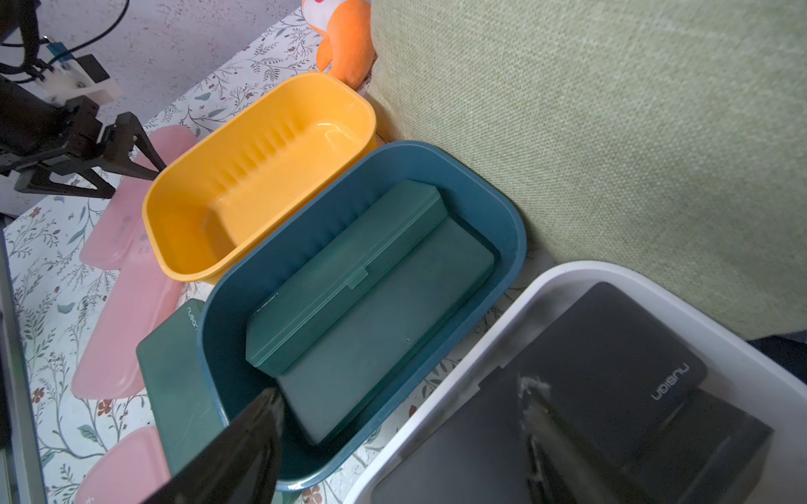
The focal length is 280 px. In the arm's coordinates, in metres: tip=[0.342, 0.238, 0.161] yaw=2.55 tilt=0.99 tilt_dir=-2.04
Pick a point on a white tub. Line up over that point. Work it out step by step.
White tub: pixel (436, 405)
Going straight down, the gripper lands at: (427, 412)
Gap right in the picture ~ 0.006 m
Gap up in the picture ~ 0.003 m
Picture right, in the arm's axes = (cos(yaw), sin(yaw)) = (cos(2.55), sin(2.55)) = (-0.830, 0.558)
Picture up, in the arm's axes = (-sin(yaw), cos(yaw)) = (-0.558, -0.830)
Move = gap right * picture right + gap up * picture up = 0.006 * (-0.830, 0.558) + 0.003 * (-0.558, -0.830) = (-0.007, 0.001) m
New position = tip + move = (0.342, 0.238) + (-0.007, 0.001) = (0.335, 0.239) m
Length of the move = sqrt((-0.007)**2 + 0.001**2) = 0.007 m
Lined up before the move (within 0.02 m)? 0.007 < 0.02, so yes
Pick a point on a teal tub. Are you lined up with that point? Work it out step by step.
Teal tub: pixel (499, 200)
Going straight down, the gripper lands at: (427, 412)
Gap right in the picture ~ 0.061 m
Gap up in the picture ~ 0.131 m
Picture right, in the arm's axes = (cos(yaw), sin(yaw)) = (cos(2.55), sin(2.55)) = (-0.830, 0.558)
Picture up, in the arm's axes = (-sin(yaw), cos(yaw)) = (-0.558, -0.830)
Move = gap right * picture right + gap up * picture up = 0.061 * (-0.830, 0.558) + 0.131 * (-0.558, -0.830) = (-0.124, -0.075) m
New position = tip + move = (0.342, 0.238) + (-0.124, -0.075) = (0.218, 0.163) m
Length of the move = sqrt((-0.124)**2 + (-0.075)**2) = 0.145 m
Lined up (within 0.02 m)? 0.145 >= 0.02, so no
